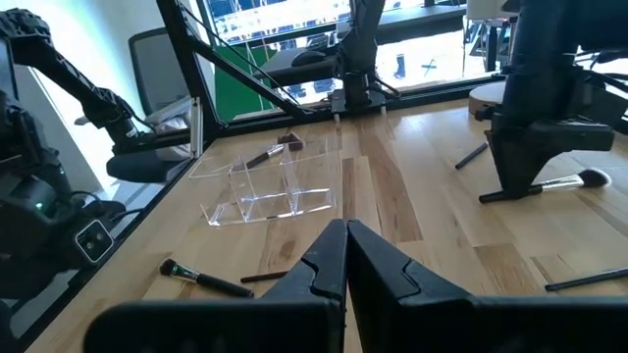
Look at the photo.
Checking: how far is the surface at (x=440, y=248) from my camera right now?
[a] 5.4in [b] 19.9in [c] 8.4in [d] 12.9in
[d] 12.9in

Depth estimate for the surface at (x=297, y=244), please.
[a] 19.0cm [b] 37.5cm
[b] 37.5cm

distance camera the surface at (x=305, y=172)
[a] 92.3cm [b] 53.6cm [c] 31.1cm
[b] 53.6cm

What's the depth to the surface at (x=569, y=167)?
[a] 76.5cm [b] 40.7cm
[b] 40.7cm

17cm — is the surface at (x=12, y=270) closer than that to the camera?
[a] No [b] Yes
[a] No

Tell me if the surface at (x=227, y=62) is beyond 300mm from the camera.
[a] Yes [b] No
[a] Yes

